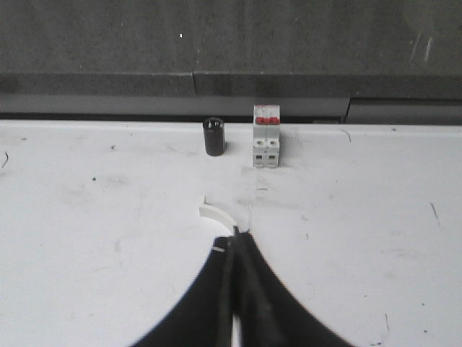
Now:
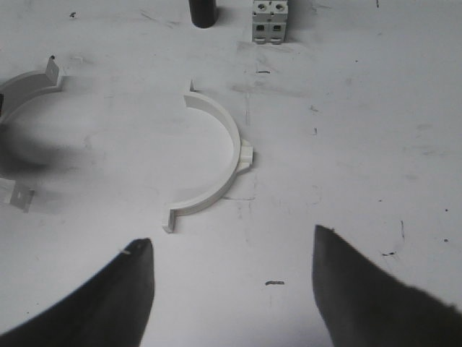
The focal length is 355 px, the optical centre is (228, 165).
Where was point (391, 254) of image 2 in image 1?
[379, 344]
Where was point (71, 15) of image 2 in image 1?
[112, 147]
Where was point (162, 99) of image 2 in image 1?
[180, 210]
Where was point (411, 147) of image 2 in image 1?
[387, 250]
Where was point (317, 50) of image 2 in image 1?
[304, 173]
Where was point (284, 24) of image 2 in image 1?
[277, 154]
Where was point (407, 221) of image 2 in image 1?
[390, 314]
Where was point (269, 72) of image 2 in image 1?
[267, 189]
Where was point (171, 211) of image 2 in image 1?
hidden
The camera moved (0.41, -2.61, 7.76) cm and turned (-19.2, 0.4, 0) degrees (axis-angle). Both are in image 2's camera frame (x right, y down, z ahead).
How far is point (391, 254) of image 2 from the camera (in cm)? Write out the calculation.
Match in image 1: (379, 344)
Lens distortion: small
Corrected for the turn = (379, 344) rotated by (19.2, -0.4, 0) degrees = (361, 212)
Disparity in y = 212 − 254 = -42 px
Pixels from centre = 212 − 165 = 47 px
Depth = (focal length × move down − pixels from centre × move ahead) ÷ disparity = (355 × (-2.61) − 47 × 7.76) ÷ (-42) = (-926.55 − 364.72) ÷ (-42) = -1291.27 ÷ (-42) = 30.7 cm
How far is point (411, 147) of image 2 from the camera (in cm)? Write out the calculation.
Match in image 1: (387, 250)
Lens distortion: small
Corrected for the turn = (387, 250) rotated by (19.2, -0.4, 0) degrees = (380, 129)
Disparity in x = 380 − 411 = -31 px
Pixels from centre = 380 − 228 = 152 px
Depth = (focal length × move right − pixels from centre × move ahead) ÷ disparity = (355 × 0.41 − 152 × 7.76) ÷ (-31) = (145.55 − 1179.52) ÷ (-31) = -1033.97 ÷ (-31) = 33.4 cm
